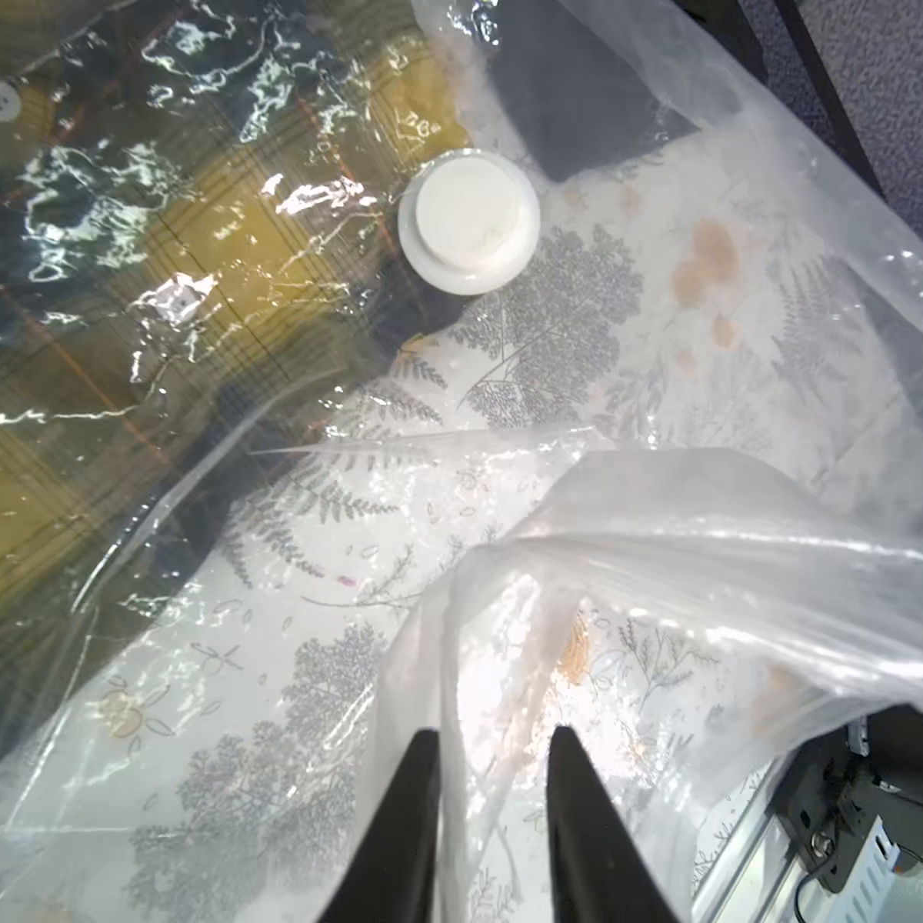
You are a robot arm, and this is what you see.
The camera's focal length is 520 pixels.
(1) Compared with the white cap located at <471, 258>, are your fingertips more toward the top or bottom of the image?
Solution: The fingertips are closer to the bottom edge than the white cap located at <471, 258>.
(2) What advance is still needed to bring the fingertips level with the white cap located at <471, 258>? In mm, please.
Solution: In the pointing direction, the distance still to close between the jaws and the white cap located at <471, 258> is 151 mm.
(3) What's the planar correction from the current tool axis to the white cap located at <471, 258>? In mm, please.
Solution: The alignment correction needed for the white cap located at <471, 258> in the tool frame is 5 mm left and 62 mm up.
